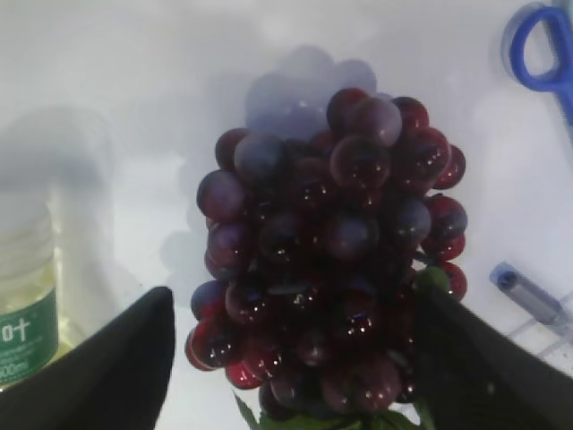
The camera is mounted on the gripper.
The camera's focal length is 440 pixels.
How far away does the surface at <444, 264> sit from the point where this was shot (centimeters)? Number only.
17.6

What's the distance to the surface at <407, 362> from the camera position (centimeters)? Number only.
13.9

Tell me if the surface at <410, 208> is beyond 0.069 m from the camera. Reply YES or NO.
YES.

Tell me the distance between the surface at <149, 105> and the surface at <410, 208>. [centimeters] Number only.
10.8

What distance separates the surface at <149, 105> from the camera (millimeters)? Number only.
176

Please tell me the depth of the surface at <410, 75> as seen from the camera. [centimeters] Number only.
18.6

